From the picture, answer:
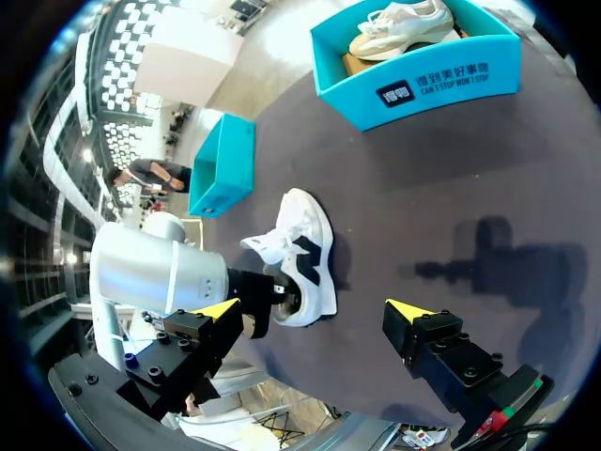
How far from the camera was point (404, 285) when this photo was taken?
0.994 ft

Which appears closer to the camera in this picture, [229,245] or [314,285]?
[314,285]

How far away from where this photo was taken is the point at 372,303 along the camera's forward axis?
340 millimetres

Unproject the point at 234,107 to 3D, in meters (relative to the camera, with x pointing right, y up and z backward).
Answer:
(-1.491, 2.320, -2.974)

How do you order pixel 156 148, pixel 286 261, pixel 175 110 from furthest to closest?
pixel 156 148 → pixel 175 110 → pixel 286 261

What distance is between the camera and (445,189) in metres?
0.261

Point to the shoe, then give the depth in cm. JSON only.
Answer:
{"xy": [306, 249], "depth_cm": 37.6}

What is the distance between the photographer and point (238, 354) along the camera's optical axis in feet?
2.330

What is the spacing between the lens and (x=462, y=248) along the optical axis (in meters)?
0.241

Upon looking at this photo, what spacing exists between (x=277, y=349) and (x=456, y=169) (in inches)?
24.92

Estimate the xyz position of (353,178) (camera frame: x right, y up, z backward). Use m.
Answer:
(0.080, 0.106, -0.380)

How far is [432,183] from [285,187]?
0.366 m

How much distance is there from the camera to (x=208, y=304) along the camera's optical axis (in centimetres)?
21.2

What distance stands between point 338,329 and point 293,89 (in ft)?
2.310

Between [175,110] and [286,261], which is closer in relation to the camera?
[286,261]

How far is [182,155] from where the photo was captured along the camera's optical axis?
5.527m

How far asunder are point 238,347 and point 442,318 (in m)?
0.861

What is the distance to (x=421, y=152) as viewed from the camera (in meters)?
0.288
